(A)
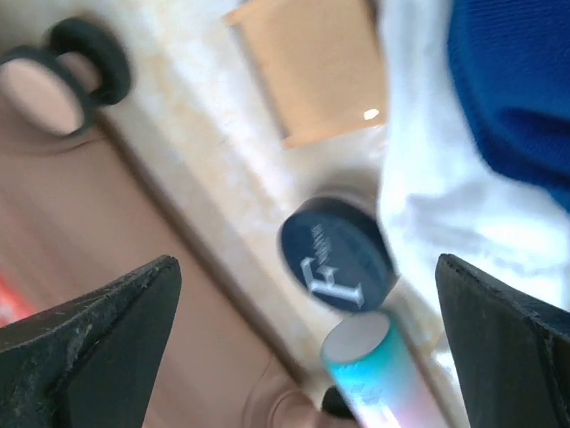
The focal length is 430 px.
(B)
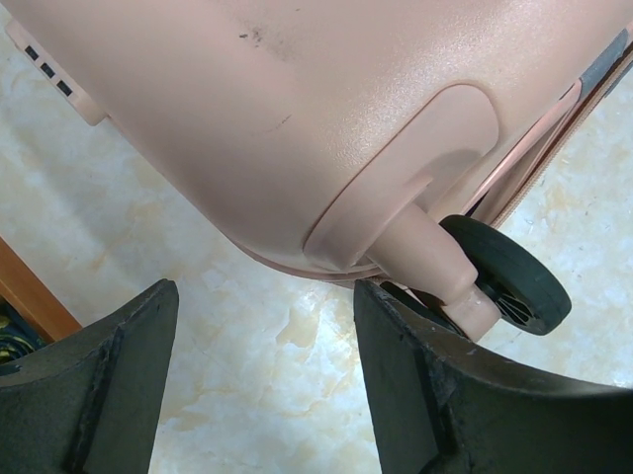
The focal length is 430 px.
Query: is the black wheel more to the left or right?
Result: right
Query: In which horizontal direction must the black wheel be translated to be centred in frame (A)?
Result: right
